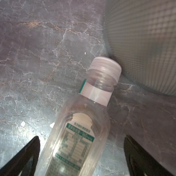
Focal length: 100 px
axial distance tip to the translucent ribbed cap at <105, 68>: 52 mm
up/down move to align with the translucent ribbed cap at <105, 68> (tool frame): up: 51 mm
sideways alignment to the translucent ribbed cap at <105, 68>: right: 31 mm
